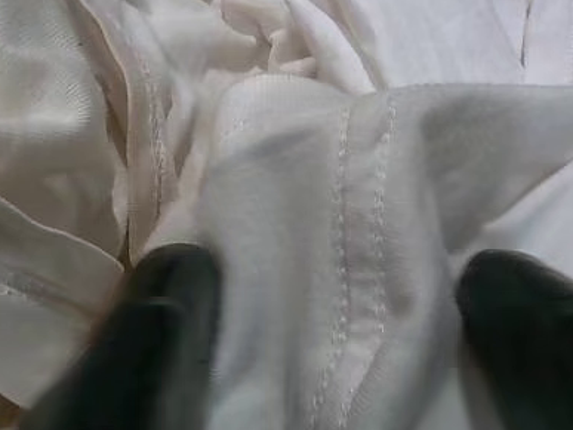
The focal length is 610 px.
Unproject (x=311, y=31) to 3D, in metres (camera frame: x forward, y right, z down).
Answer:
(0.163, 0.007, -0.049)

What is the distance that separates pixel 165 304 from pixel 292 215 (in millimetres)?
25

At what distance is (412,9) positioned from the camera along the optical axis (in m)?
0.161

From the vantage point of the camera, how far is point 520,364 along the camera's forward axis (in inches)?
3.05

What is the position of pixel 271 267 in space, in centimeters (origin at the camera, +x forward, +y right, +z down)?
(9.8, -0.2, 0.9)

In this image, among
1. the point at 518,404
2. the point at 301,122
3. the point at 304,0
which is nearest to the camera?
the point at 518,404

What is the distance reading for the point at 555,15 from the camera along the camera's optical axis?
0.548ft

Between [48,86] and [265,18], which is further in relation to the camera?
[265,18]

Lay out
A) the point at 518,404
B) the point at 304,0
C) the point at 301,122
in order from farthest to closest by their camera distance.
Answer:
1. the point at 304,0
2. the point at 301,122
3. the point at 518,404

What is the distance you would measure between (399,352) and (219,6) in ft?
0.479

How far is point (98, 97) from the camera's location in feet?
0.413

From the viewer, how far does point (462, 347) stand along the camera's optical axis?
3.49 inches

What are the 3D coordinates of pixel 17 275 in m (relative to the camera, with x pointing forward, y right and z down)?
(0.101, -0.045, 0.010)

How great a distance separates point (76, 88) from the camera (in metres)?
0.122

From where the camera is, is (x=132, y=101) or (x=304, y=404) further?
(x=132, y=101)

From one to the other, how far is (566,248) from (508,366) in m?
0.039

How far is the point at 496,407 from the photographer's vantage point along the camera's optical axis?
81mm

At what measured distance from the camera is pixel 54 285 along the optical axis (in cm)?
10.6

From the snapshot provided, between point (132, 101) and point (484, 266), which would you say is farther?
point (132, 101)

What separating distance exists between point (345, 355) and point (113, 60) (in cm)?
8.5

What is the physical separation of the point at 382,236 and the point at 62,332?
0.058 meters

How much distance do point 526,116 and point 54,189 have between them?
0.091 metres

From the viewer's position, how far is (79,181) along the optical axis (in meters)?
0.121
